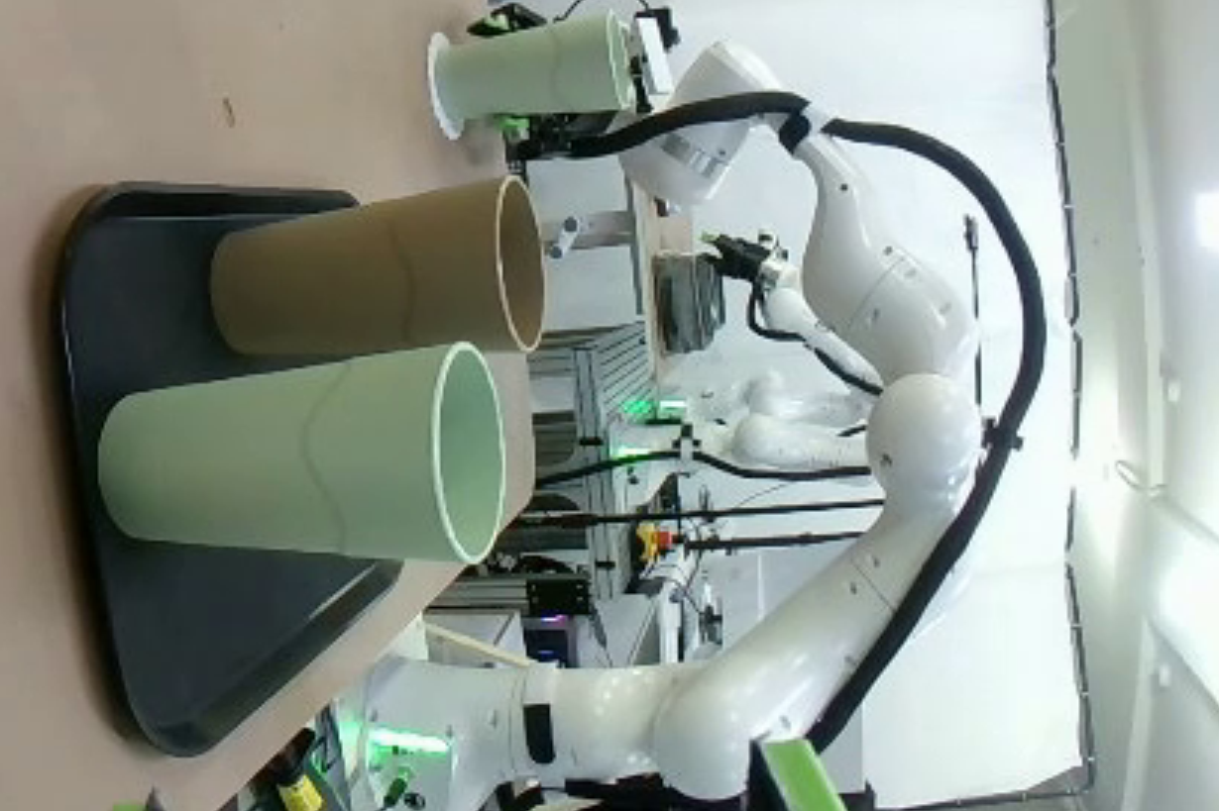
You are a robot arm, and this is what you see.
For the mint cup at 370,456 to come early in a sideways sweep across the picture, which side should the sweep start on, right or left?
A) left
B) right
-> A) left
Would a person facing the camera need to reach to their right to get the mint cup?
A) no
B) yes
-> B) yes
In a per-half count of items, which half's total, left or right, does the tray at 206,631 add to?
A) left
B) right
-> A) left
